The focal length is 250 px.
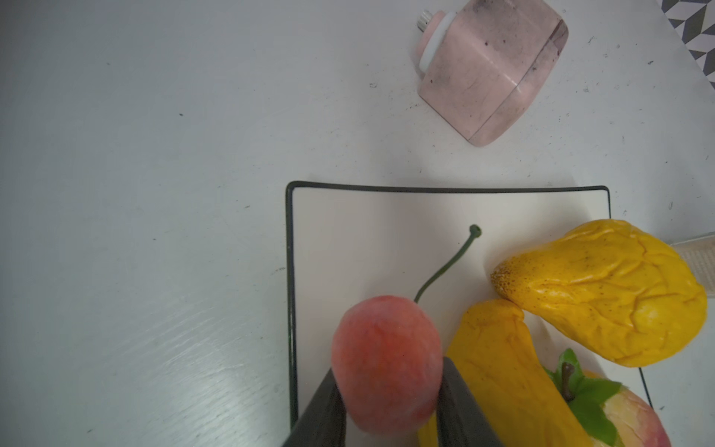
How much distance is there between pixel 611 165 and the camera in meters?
0.232

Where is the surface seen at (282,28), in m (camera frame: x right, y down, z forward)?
(-0.065, -0.131, 0.171)

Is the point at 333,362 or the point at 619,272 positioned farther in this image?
the point at 619,272

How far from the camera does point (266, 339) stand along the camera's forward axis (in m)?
0.126

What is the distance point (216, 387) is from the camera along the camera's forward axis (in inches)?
4.58

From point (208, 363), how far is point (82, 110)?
13.6cm

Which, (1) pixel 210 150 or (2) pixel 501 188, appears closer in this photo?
(1) pixel 210 150

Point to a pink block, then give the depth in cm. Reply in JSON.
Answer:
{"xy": [499, 70], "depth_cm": 14.0}

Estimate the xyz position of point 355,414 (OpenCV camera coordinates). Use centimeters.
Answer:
(-0.6, 4.9, 7.2)

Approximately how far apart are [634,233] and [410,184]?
12.0 cm

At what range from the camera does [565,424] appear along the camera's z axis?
91mm

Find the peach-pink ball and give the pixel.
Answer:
(386, 360)

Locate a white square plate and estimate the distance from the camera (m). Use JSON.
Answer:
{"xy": [368, 232], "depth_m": 0.150}

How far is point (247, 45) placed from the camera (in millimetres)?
161

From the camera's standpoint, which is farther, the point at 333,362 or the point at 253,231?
the point at 253,231

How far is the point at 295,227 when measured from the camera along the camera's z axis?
140mm

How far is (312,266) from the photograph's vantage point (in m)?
0.137

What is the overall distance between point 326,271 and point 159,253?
0.267 ft

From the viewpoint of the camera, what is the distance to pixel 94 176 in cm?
12.2

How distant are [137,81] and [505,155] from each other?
0.791ft
